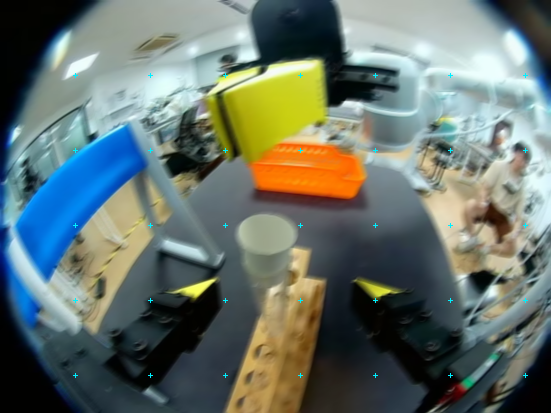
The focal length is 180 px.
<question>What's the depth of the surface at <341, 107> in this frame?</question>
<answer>1.87 m</answer>
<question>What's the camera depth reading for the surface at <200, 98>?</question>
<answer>1.68 m</answer>
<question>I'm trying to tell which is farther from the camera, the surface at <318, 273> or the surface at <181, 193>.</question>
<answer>The surface at <181, 193></answer>
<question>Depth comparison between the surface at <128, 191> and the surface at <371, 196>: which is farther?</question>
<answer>The surface at <128, 191></answer>
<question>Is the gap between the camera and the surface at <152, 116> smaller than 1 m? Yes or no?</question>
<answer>No</answer>
